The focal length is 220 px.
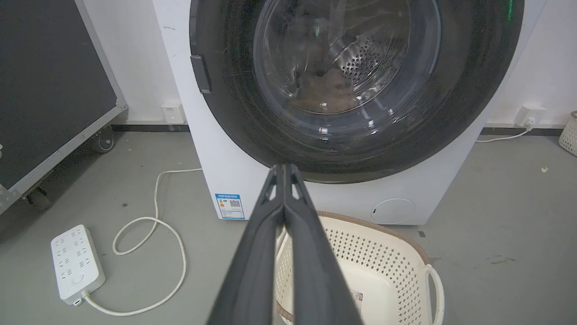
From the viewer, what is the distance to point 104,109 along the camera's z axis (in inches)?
37.87

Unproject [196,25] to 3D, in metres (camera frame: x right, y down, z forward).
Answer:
(-0.137, -0.201, 0.330)

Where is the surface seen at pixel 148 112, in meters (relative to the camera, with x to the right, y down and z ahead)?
(-0.709, -0.230, 1.116)

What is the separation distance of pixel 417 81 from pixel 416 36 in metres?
0.08

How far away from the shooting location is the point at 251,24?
358mm

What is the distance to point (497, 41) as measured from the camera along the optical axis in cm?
29.5

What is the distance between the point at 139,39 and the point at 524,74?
1.63m

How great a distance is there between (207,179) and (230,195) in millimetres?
77

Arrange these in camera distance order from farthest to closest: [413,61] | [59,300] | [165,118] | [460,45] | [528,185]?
[165,118], [528,185], [59,300], [413,61], [460,45]

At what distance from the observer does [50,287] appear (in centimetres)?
55.3

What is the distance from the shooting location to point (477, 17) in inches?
11.48

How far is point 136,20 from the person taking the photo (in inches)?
33.72

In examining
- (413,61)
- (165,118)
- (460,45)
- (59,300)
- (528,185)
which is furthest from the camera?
(165,118)

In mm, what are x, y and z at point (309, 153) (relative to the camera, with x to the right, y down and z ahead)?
(48, -8, 464)

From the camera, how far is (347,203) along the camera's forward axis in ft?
1.96

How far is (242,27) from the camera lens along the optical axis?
0.35 metres

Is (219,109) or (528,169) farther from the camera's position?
(528,169)

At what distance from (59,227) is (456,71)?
116.7 centimetres

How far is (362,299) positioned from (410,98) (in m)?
0.46

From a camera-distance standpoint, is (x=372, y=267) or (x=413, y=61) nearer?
(x=413, y=61)

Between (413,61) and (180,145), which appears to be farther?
(180,145)

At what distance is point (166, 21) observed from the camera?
35.2 cm

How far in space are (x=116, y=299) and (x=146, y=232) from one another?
0.20m
